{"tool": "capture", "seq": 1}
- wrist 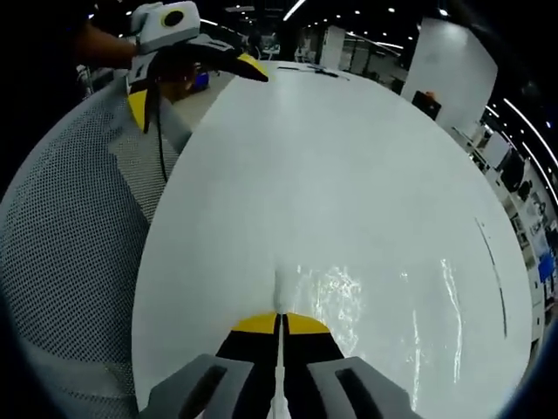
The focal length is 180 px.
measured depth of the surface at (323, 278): 0.152m
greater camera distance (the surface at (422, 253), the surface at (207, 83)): the surface at (207, 83)
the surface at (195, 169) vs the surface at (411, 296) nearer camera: the surface at (411, 296)
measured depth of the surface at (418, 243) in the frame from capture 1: 0.182m
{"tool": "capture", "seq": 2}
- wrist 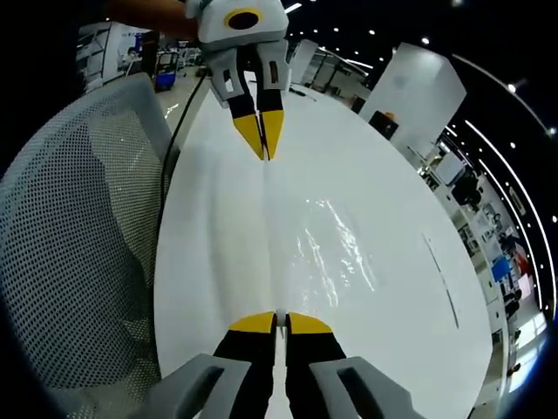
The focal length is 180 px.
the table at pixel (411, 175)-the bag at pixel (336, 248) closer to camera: the bag
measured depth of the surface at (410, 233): 0.383m
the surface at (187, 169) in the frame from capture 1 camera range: 0.213m
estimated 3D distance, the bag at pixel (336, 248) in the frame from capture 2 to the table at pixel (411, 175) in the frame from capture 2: 0.850m
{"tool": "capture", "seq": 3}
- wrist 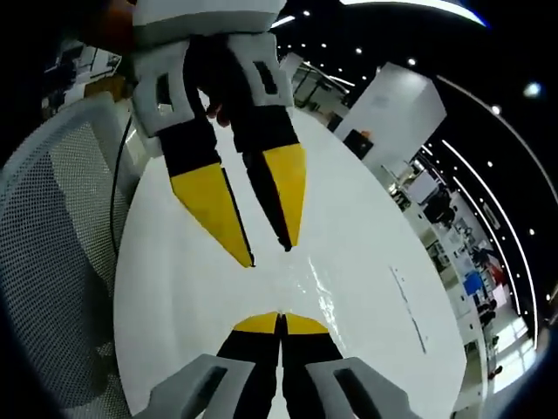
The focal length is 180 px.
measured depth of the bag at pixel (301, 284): 0.271m
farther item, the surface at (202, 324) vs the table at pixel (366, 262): the table at pixel (366, 262)
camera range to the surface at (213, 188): 0.074m
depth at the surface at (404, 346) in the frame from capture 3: 0.275m
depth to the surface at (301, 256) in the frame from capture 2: 0.232m
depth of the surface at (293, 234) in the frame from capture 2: 0.249m
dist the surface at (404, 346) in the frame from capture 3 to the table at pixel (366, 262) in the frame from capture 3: 0.240m
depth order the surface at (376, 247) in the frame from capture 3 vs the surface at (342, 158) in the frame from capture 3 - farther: the surface at (342, 158) in the frame from capture 3
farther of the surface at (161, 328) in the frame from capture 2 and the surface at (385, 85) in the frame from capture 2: the surface at (385, 85) in the frame from capture 2
